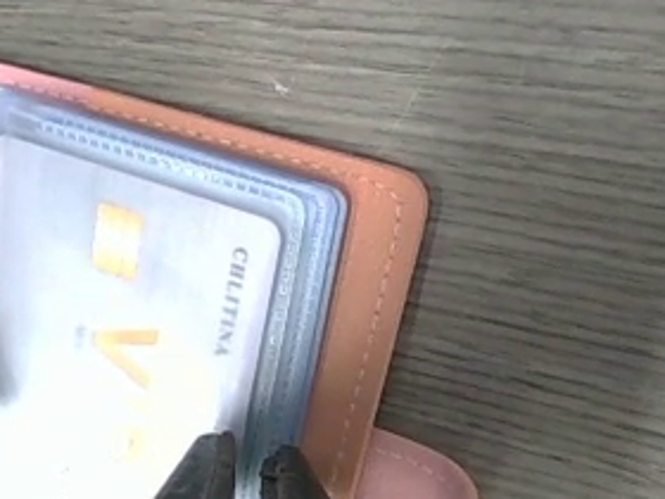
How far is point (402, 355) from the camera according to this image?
141 mm

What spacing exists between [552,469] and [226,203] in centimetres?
6.2

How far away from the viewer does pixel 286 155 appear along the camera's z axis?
140mm

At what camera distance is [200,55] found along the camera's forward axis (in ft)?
0.47

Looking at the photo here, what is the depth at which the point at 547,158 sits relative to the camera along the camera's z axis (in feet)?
0.42

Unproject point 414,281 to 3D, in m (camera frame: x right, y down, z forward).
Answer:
(0.012, 0.005, 0.138)

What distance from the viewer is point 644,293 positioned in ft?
0.41

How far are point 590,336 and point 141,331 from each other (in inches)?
2.72

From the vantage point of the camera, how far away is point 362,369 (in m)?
0.14

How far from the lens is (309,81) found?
0.14 meters

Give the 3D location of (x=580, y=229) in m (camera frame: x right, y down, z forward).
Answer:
(0.033, -0.002, 0.127)

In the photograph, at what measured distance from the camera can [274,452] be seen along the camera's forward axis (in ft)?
0.45

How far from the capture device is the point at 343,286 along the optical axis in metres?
0.14

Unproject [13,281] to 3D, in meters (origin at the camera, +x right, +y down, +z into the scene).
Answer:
(-0.055, 0.006, 0.158)

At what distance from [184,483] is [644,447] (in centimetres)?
6.4

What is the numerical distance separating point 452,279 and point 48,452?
80 millimetres

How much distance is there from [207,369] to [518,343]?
4.8 cm
